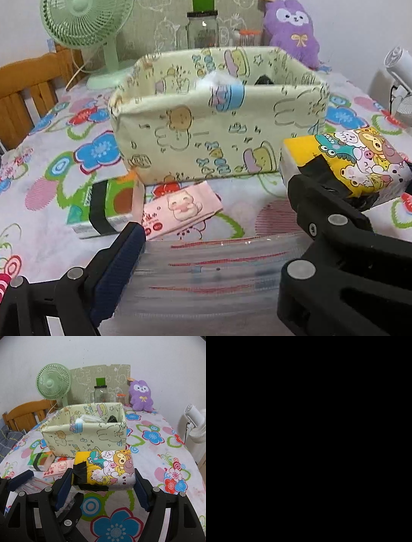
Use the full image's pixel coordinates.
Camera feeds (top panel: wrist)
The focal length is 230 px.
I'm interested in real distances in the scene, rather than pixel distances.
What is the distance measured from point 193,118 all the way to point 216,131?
0.078 ft

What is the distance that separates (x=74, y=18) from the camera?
34.4 centimetres

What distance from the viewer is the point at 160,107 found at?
0.581 feet

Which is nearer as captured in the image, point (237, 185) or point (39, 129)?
point (237, 185)

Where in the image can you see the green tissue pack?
(101, 207)

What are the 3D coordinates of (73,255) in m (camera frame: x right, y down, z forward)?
(-0.127, 0.082, 0.185)

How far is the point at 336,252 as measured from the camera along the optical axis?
0.200ft

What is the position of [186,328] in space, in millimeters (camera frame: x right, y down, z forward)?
(-17, 112, 137)

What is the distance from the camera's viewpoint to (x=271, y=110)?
190 millimetres

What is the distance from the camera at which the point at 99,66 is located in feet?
2.063

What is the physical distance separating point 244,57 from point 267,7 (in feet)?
1.208

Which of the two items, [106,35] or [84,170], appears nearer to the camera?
[84,170]

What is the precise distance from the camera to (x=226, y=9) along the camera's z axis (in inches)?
21.54

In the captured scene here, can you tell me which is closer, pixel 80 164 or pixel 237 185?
pixel 237 185

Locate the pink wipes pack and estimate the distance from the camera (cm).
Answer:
[181, 209], 20.6 cm

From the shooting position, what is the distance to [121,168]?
10.70 inches

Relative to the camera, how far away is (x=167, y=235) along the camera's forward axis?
197 millimetres

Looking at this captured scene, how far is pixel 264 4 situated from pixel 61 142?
606 mm

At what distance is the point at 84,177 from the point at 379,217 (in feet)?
1.105
